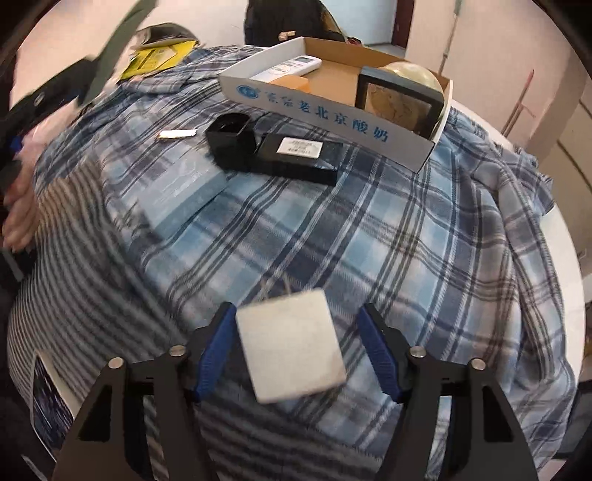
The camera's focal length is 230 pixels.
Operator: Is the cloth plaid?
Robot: Yes, it's plaid.
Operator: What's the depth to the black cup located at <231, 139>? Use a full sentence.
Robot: The camera sees the black cup located at <231, 139> at a depth of 14.2 cm.
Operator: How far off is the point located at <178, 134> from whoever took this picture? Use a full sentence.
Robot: The distance between the lens and the point located at <178, 134> is 20.0 cm.
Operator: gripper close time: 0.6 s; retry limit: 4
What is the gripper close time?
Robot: 0.6 s
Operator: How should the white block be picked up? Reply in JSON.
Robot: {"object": "white block", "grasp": "close both fingers on opposite sides", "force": "gentle", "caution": "avoid pinching the cloth"}
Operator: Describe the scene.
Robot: A plaid cloth is draped over a round surface, with a small white block between two dark gripper fingers. Further back are black items, a grey-blue packet and an open cardboard tray holding several things. A hand and part of another dark device show at the left edge.
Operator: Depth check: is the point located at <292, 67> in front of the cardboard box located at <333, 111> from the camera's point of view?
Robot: no
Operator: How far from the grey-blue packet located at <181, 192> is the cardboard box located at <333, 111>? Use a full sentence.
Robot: The cardboard box located at <333, 111> and the grey-blue packet located at <181, 192> are 13.8 cm apart.
